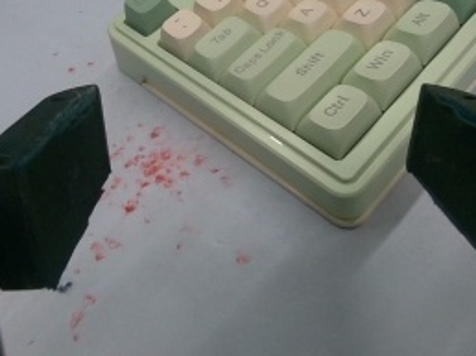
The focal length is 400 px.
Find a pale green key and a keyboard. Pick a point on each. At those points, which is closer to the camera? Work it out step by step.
Pale green key: pixel (342, 117), depth ≈ 12.3 cm
Keyboard: pixel (320, 10), depth ≈ 15.2 cm
Depths: 12.3 < 15.2
Closer: pale green key
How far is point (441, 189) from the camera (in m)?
0.091
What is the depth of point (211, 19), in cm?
16.5
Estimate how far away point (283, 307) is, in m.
0.123
